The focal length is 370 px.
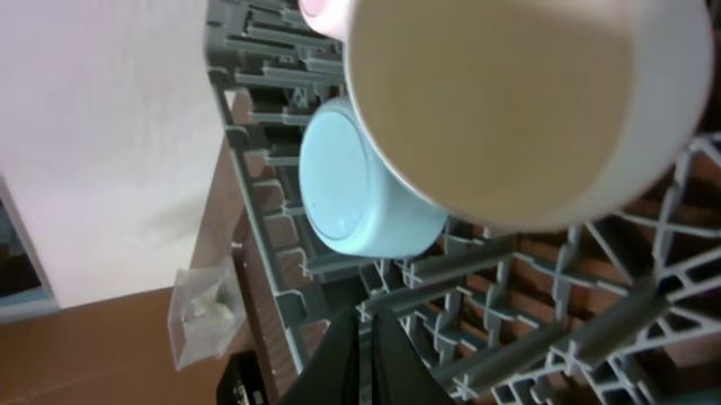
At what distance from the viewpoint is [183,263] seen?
115.2 cm

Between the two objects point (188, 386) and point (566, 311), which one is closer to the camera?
point (566, 311)

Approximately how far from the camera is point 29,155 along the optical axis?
0.61m

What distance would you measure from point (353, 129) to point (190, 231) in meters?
0.93

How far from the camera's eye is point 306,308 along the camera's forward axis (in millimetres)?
313

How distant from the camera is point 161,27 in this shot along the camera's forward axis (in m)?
0.51

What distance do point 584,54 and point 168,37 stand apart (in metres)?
0.58

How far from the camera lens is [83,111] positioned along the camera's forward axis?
574 millimetres

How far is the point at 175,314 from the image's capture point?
2.956 feet

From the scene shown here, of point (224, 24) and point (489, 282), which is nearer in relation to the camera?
point (489, 282)

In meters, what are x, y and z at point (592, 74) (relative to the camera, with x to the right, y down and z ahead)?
(0.056, -0.030, 0.086)

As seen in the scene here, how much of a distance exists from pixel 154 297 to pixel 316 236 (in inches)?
44.19

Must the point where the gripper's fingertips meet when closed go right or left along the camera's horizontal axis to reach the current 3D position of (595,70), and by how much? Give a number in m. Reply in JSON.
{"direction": "right", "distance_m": 0.057}

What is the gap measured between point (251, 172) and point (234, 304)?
47.6cm

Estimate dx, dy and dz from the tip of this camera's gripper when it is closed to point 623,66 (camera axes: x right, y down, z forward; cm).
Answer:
(6.2, -6.6, -1.1)

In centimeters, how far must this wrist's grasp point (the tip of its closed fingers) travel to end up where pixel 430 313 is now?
21.3

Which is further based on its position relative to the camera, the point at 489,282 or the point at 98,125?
the point at 98,125

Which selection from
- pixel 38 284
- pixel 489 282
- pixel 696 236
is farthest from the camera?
pixel 38 284

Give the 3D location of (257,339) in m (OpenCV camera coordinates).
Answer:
(-0.176, 0.244, 0.642)

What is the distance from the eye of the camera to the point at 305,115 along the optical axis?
0.37 meters

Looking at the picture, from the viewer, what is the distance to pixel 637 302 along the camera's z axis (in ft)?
0.50

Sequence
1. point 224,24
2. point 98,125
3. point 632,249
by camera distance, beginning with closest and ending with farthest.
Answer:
point 632,249 → point 224,24 → point 98,125

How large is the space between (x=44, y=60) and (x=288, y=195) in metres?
0.41

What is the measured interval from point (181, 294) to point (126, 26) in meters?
0.55

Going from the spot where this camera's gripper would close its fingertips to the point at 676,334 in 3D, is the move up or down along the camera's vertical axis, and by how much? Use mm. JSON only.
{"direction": "down", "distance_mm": 24}

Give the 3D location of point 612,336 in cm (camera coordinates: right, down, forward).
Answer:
(9.7, 5.2, 13.8)

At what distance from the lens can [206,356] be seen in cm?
89.5
